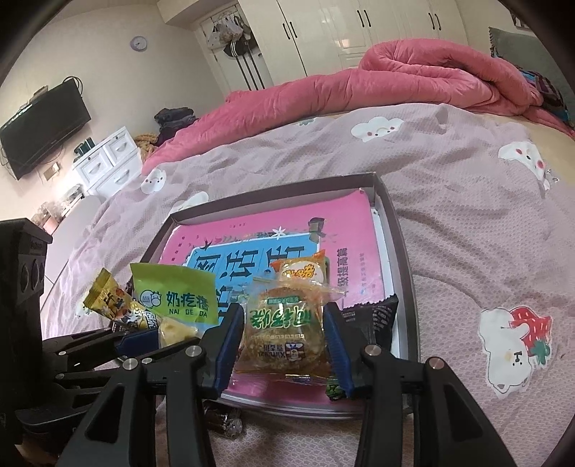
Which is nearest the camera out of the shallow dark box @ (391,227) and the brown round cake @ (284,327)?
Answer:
The brown round cake, it seems.
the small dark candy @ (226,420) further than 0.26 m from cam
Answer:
No
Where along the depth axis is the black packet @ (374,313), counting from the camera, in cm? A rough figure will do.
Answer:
That's 13 cm.
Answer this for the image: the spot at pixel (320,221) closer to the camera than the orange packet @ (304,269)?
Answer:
No
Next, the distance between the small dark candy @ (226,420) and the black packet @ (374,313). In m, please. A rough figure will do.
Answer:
Approximately 0.12 m.
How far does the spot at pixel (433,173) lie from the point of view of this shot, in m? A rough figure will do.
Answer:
Roughly 0.20 m from the viewpoint.
